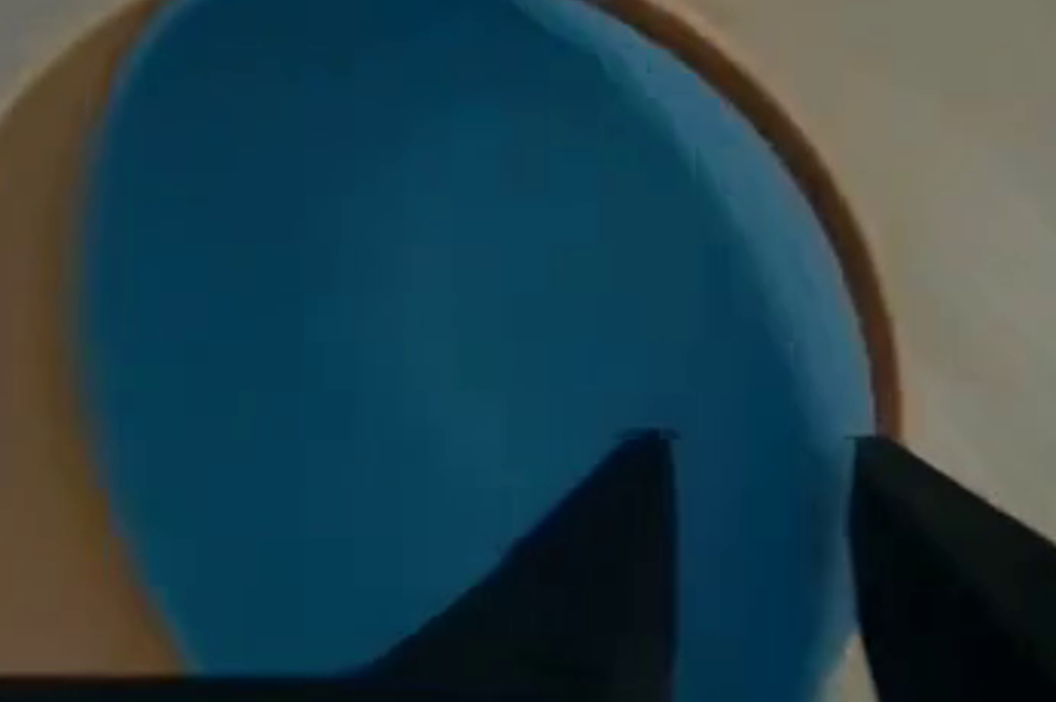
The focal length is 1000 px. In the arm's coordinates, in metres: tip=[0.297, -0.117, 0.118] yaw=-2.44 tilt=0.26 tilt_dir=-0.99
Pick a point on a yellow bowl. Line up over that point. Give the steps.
Yellow bowl: pixel (32, 584)
Spot straight below the gripper: (685, 335)
Error right in the picture: about -0.115 m
Error up in the picture: about -0.036 m
Picture right, in the arm's axes = (cos(yaw), sin(yaw)) = (cos(-2.44), sin(-2.44)) = (-0.764, -0.645)
Picture up, in the arm's axes = (-sin(yaw), cos(yaw)) = (0.645, -0.764)
Move = error right * picture right + error up * picture up = -0.115 * (-0.764, -0.645) + (-0.036) * (0.645, -0.764) = (0.065, 0.102) m
Target = tip + move = (0.297, -0.117) + (0.065, 0.102) = (0.362, -0.015) m
Length of the move = sqrt(0.065^2 + 0.102^2) = 0.121 m
Lined up before the move (within 0.02 m)? 0.121 >= 0.02, so no
